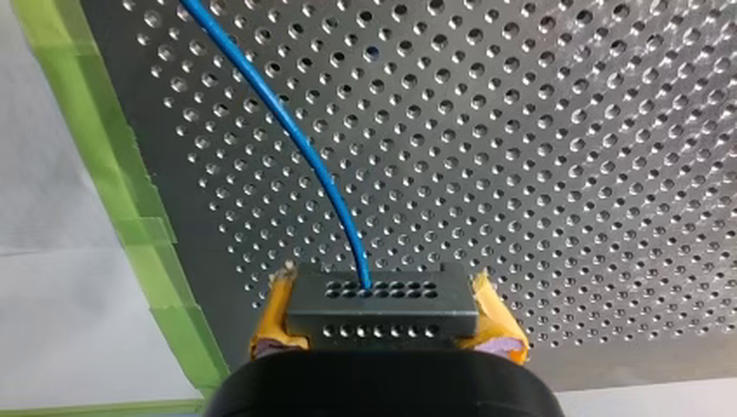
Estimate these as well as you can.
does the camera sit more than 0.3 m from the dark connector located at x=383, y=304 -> No.
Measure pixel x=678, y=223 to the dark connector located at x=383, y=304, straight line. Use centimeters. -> 33 cm.
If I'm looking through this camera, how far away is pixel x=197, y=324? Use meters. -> 0.45 m.
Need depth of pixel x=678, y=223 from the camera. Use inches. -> 15 in.
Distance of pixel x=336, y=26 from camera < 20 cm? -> No.
